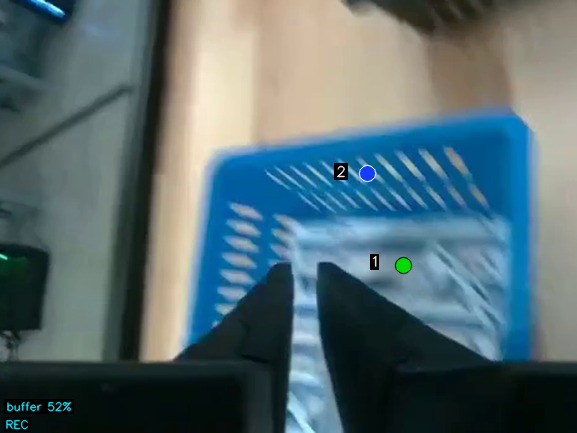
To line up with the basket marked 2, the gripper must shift right.
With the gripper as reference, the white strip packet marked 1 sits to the right.
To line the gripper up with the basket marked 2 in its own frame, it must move 0.022 m up.
